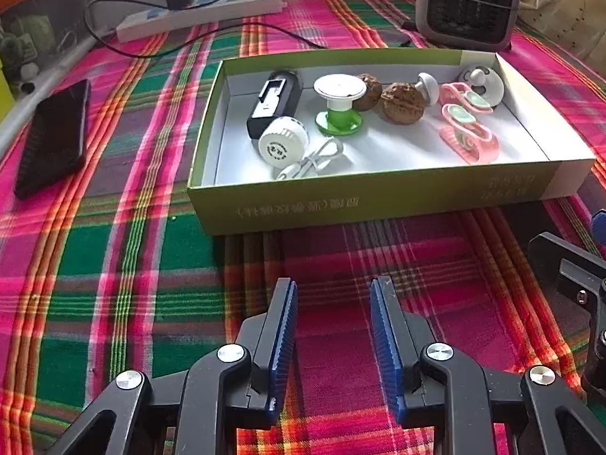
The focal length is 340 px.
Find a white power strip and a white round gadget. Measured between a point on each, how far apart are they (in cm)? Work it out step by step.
White power strip: at (257, 1), depth ≈ 41.4 cm
White round gadget: at (284, 139), depth ≈ 18.8 cm
Gap in the image plane ≈ 25.7 cm
Depth gap = 41.4 − 18.8 = 22.6 cm
Distance = √(gap in the image plane² + depth gap²) = √(25.7² + 22.6²) = 34.2 cm
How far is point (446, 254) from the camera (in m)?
0.169
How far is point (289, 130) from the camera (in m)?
0.188
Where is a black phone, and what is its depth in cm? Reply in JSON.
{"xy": [57, 132], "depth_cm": 23.2}
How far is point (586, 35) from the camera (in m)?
0.568
